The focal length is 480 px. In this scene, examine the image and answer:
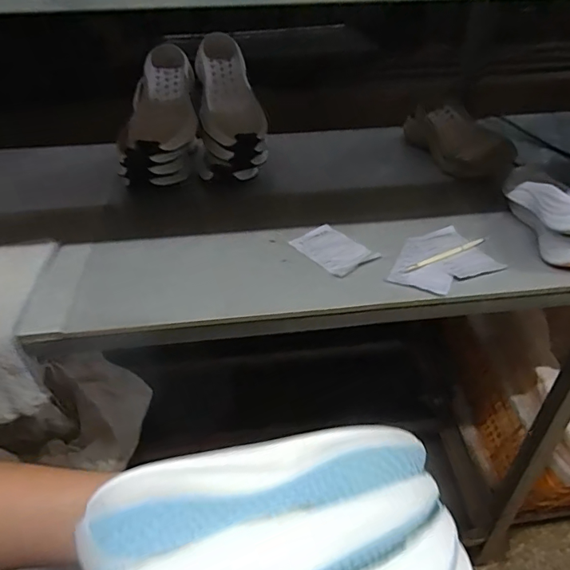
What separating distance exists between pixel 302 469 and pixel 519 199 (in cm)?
61.1

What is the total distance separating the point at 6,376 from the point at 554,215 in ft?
2.52

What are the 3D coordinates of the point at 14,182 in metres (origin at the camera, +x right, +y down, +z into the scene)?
(-0.665, -0.253, 1.175)

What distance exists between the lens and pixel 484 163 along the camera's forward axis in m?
0.93

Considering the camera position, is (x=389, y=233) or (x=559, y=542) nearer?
(x=389, y=233)

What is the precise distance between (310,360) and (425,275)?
904 mm

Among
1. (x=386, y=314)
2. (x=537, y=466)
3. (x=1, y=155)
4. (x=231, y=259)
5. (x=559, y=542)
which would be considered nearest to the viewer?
(x=386, y=314)

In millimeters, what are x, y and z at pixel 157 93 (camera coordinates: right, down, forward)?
(-243, -366, 910)

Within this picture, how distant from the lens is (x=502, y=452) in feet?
4.38

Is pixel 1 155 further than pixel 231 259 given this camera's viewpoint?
Yes

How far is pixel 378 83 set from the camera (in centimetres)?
207.8

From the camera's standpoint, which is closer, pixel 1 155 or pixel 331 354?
pixel 1 155

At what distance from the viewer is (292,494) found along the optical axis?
0.30 m

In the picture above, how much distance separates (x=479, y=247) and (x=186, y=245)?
0.46m

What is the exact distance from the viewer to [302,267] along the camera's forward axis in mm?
710

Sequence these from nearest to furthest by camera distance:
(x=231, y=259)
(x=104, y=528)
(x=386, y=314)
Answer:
(x=104, y=528)
(x=386, y=314)
(x=231, y=259)

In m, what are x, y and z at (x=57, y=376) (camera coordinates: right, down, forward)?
(-0.654, 0.263, 1.373)

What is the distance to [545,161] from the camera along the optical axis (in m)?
1.00

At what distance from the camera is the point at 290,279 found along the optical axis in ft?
2.28

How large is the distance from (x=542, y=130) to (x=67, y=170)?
113.7 cm

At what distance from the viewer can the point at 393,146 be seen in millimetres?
1075

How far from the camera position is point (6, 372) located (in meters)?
0.64

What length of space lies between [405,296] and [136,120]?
0.59m
